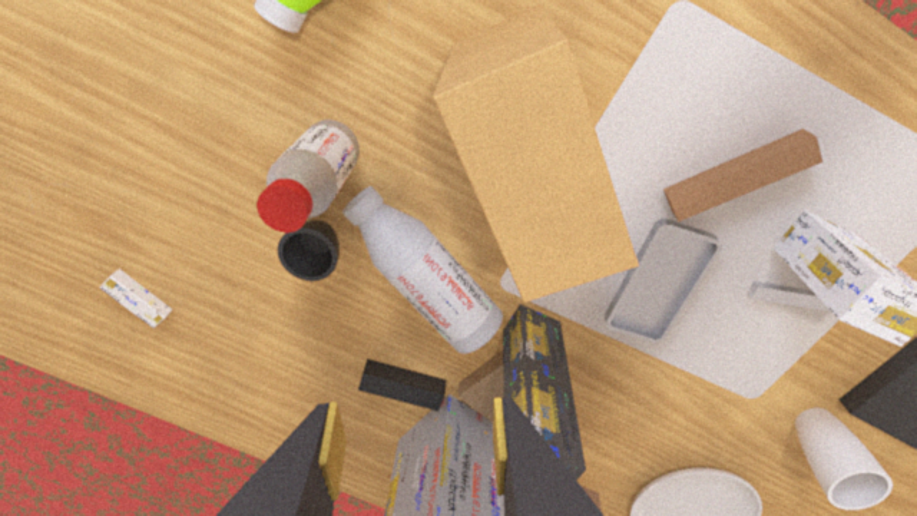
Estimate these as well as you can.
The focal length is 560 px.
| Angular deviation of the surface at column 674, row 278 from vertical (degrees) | 90 |
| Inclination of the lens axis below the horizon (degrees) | 60 |
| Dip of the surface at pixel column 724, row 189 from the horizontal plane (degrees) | 0 |
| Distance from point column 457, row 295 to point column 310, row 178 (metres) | 0.15 |
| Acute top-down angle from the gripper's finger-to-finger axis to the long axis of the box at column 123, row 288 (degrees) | 49 |
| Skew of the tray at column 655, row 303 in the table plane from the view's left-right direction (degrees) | 73 |
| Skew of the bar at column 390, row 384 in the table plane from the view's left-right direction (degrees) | 17 |
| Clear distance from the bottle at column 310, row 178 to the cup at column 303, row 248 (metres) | 0.03 |
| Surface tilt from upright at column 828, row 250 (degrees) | 0 |
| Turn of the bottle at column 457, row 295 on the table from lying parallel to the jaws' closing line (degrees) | 53 |
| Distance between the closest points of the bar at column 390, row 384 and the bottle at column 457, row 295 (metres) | 0.06 |
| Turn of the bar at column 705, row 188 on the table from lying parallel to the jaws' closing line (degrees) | 27 |
